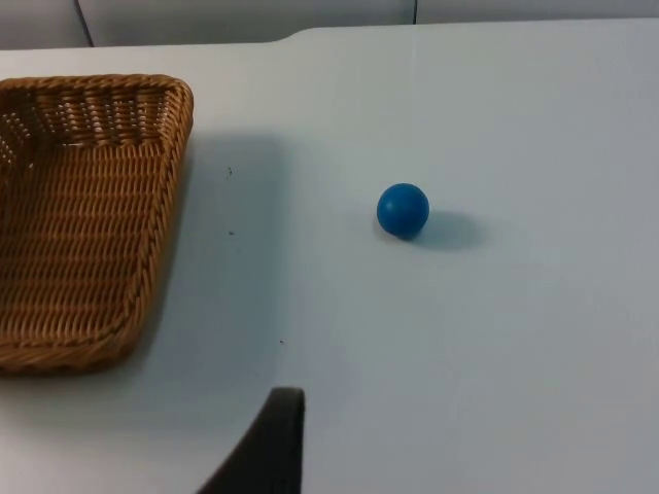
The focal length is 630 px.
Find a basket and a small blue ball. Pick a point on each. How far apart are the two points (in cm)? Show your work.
Basket: at (155, 237), depth ≈ 44.3 cm
Small blue ball: at (402, 211), depth ≈ 48.5 cm
Gap in the image plane ≈ 18.0 cm
Depth gap = 48.5 - 44.3 = 4.2 cm
Straight-line distance = sqrt(gap in the image plane^2 + depth gap^2) = sqrt(18.0^2 + 4.2^2) = 18.5 cm
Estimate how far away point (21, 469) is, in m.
0.394
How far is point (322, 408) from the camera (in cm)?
41.1
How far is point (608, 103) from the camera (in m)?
0.599
